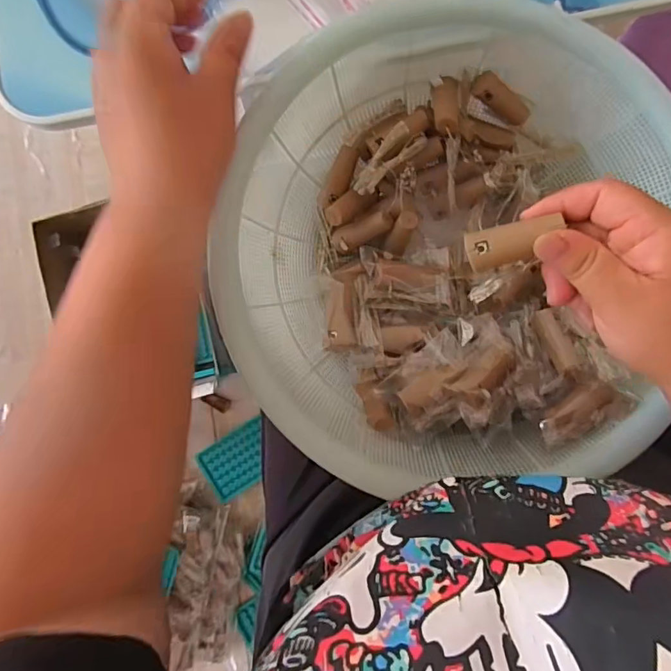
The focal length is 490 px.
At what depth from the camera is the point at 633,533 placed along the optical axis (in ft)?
0.733

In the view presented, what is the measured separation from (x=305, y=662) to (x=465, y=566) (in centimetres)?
7.8

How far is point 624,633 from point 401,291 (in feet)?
0.800

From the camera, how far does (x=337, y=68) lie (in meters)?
0.323

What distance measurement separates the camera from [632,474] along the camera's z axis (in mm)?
315

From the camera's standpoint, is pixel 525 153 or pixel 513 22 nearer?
pixel 513 22

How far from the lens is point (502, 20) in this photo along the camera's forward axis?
0.315 metres

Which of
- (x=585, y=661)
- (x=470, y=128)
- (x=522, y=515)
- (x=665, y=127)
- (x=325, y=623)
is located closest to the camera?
(x=585, y=661)

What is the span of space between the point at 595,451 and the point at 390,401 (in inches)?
5.56

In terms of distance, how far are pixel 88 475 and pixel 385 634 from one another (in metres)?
0.146

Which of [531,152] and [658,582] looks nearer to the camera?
[658,582]

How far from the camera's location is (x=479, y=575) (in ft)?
0.730

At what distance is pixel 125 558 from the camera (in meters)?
0.258

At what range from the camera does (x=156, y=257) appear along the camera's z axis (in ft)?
0.821

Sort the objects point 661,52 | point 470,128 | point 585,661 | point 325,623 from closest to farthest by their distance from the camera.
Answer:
1. point 585,661
2. point 325,623
3. point 470,128
4. point 661,52

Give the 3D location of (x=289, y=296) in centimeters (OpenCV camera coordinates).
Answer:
(-3.4, -3.4, 38.6)

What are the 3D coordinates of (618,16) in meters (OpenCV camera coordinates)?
(0.215, -0.242, 0.328)

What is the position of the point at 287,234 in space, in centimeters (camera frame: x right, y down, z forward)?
(-3.6, -8.2, 38.2)

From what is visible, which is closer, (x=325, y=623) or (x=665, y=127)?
(x=325, y=623)

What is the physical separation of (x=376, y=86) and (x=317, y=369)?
223 mm

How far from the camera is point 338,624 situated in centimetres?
21.5

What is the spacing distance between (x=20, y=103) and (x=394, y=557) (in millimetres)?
407

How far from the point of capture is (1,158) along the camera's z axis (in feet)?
3.180
